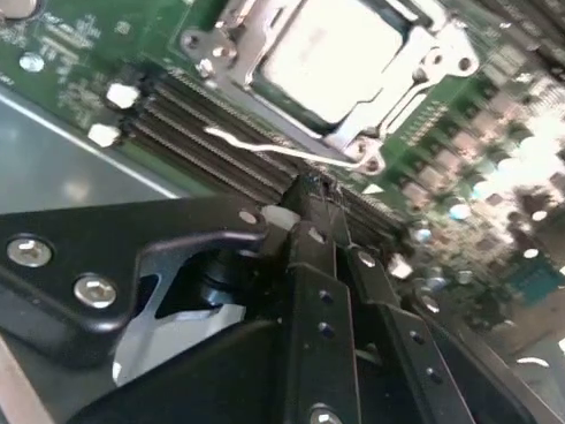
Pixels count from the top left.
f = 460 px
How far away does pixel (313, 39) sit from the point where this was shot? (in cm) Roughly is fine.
About 17 cm

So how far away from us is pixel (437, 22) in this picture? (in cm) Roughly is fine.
About 17 cm

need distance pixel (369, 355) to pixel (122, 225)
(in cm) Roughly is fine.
About 5 cm

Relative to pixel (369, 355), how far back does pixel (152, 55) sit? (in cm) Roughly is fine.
About 10 cm

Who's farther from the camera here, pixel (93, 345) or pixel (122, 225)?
Pixel (122, 225)

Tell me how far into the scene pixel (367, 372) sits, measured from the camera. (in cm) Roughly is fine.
About 8 cm

